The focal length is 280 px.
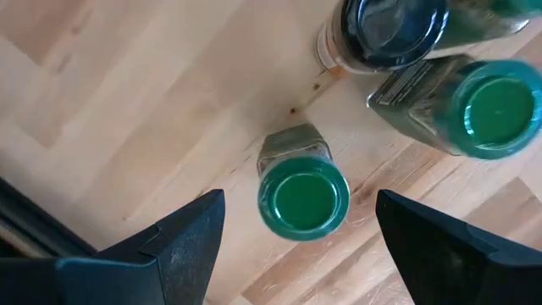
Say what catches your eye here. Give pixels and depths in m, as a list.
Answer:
- green lid [302, 201]: 0.133 m
- dark-lidded jar [396, 30]: 0.116 m

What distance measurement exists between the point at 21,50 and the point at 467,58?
0.319 m

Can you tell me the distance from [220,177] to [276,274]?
0.369 ft

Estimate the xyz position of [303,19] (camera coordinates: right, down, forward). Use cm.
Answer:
(2.1, -10.4, 20.9)

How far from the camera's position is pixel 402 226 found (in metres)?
0.086

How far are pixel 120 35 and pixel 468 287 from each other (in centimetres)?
26.1

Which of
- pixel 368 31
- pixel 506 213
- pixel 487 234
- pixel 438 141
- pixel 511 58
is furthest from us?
pixel 506 213

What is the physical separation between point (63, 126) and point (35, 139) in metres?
0.030

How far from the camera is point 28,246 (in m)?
0.251

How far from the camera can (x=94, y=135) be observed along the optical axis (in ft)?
0.780

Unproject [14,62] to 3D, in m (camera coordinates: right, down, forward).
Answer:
(-0.219, -0.077, 0.227)

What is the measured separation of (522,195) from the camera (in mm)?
241

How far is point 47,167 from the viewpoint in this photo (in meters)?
0.246

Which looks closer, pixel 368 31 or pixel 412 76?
pixel 368 31

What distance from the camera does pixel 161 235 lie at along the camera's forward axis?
2.64 inches

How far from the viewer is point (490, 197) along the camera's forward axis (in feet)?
0.795

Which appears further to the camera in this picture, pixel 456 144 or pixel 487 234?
pixel 456 144

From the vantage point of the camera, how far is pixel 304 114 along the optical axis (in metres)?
0.228
